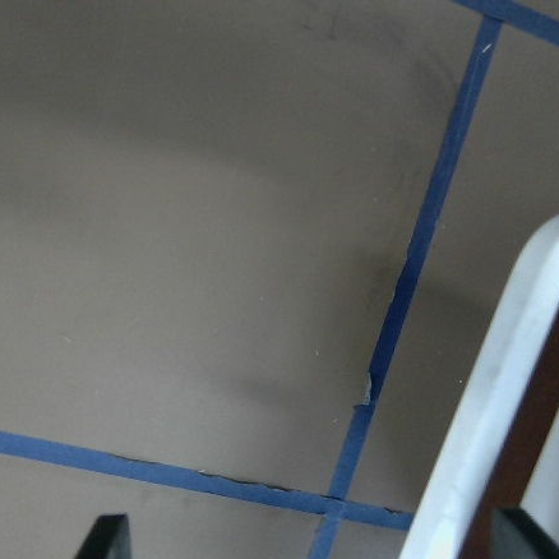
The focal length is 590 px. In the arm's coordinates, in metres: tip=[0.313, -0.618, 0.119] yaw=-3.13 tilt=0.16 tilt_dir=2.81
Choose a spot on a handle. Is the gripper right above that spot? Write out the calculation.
Handle: at (489, 423)
Spot straight below the gripper: (249, 395)
Error right in the image: about 0.036 m
Error up in the image: about 0.036 m (as if seen from straight overhead; perspective puts the point's pixel below the landing spot)
Image right, in the arm's axes = (cos(yaw), sin(yaw)) = (cos(-3.13), sin(-3.13)) = (-1.000, -0.012)
Image up, in the arm's axes = (-sin(yaw), cos(yaw)) = (0.012, -1.000)
Move = error right * image right + error up * image up = 0.036 * (-1.000, -0.012) + 0.036 * (0.012, -1.000) = (-0.036, -0.036) m
New position = tip + move = (0.313, -0.618) + (-0.036, -0.036) = (0.277, -0.654) m
Length of the move = sqrt((-0.036)^2 + (-0.036)^2) = 0.051 m
Lined up (within 0.02 m)? 0.051 >= 0.02, so no
